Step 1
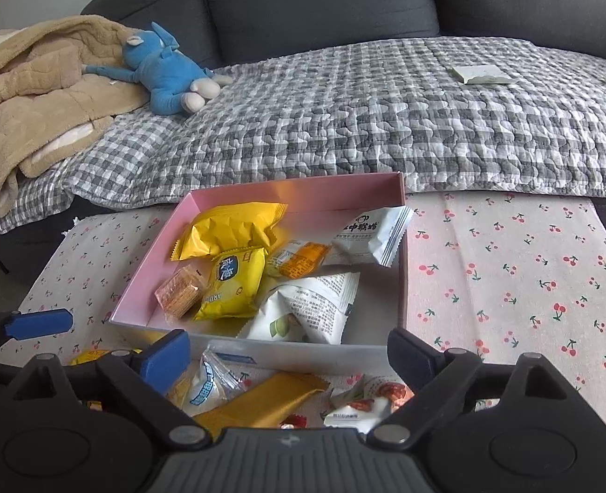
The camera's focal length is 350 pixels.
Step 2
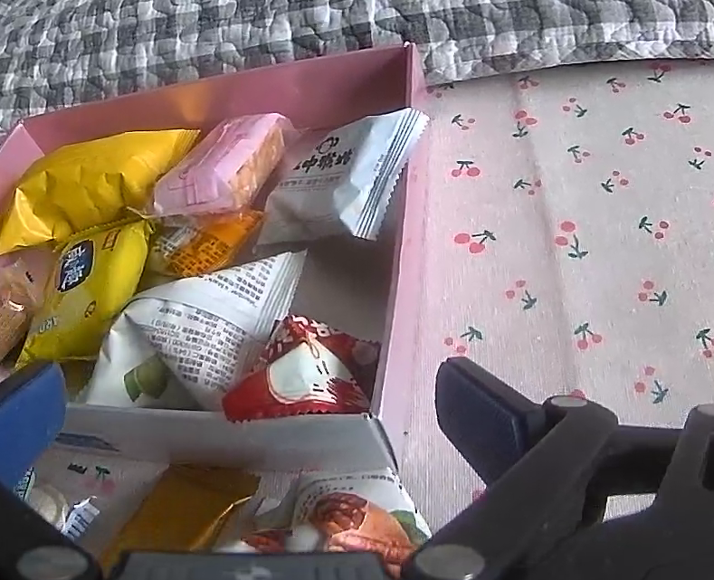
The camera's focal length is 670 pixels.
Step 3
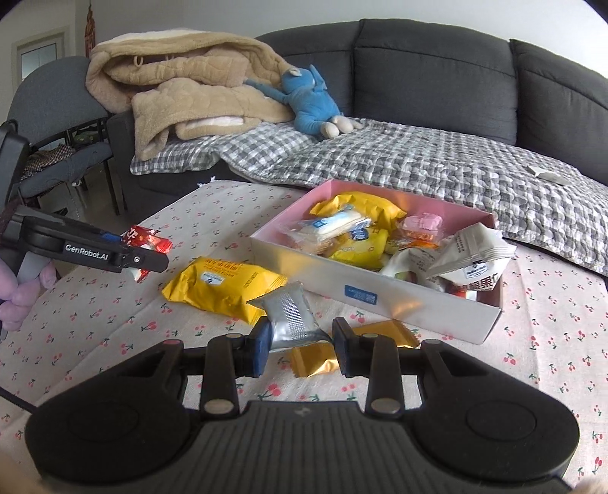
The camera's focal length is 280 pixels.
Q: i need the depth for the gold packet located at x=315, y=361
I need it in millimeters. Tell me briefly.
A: Roughly 200 mm.
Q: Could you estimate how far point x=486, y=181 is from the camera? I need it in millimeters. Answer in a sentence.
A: The depth is 368 mm.
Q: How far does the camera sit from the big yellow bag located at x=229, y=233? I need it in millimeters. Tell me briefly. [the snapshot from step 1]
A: 341 mm.
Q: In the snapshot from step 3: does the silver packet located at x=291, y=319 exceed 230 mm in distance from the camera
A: no
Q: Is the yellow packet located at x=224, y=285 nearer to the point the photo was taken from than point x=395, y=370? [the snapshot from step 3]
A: no
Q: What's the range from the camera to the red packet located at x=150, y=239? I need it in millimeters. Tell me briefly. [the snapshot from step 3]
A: Approximately 239 mm.
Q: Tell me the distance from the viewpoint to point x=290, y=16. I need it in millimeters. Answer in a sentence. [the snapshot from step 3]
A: Point x=290, y=16 sits about 964 mm away.
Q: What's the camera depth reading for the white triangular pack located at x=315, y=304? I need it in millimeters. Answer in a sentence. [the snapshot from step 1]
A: It's roughly 244 mm from the lens.
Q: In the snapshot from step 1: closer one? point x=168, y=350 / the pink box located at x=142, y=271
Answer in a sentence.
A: Point x=168, y=350 sits closer.
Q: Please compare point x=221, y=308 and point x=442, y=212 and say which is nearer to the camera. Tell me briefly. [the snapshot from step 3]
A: Going with point x=221, y=308.
